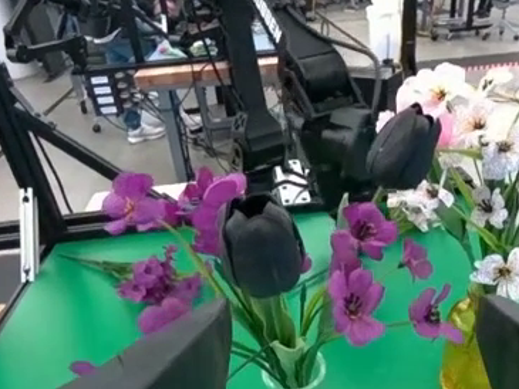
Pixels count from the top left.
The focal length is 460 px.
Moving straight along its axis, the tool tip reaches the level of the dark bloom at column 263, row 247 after 65 millimetres.
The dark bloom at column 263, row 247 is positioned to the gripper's left.
